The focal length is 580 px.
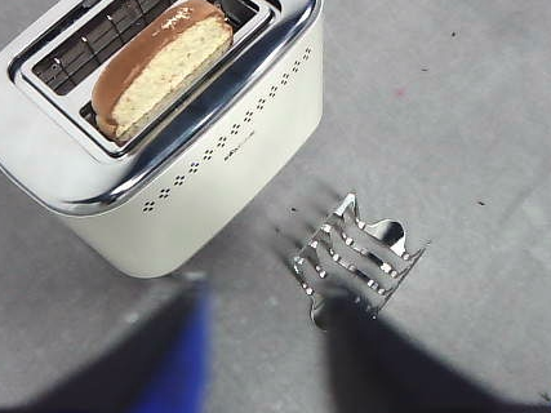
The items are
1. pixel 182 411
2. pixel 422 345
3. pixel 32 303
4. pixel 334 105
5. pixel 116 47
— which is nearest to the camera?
pixel 182 411

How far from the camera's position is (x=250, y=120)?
417mm

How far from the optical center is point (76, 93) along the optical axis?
0.391 m

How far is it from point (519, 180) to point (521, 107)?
0.250 feet

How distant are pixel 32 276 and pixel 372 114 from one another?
35.4 centimetres

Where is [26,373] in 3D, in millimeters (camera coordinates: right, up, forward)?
(-212, -142, 505)

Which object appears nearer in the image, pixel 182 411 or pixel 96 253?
pixel 182 411

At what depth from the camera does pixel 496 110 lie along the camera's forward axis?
56.1cm

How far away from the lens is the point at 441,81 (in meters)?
0.577

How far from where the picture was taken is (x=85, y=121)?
0.381 m

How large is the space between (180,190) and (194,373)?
303 millimetres

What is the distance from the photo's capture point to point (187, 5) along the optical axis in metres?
0.353

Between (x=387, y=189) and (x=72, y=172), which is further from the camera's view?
(x=387, y=189)

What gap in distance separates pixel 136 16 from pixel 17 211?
23.9cm

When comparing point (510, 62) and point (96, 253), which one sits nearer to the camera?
point (96, 253)

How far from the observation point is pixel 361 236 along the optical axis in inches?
20.66

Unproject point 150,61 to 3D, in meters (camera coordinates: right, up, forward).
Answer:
(-0.075, 0.087, 0.344)

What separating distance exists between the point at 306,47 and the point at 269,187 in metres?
0.167

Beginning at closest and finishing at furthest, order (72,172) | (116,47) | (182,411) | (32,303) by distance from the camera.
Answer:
1. (182,411)
2. (72,172)
3. (116,47)
4. (32,303)

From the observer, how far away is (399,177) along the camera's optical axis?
54.4cm

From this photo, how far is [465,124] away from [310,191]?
0.162m

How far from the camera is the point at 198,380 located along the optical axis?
118 mm

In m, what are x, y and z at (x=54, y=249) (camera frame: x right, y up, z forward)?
(-0.205, -0.040, 0.545)
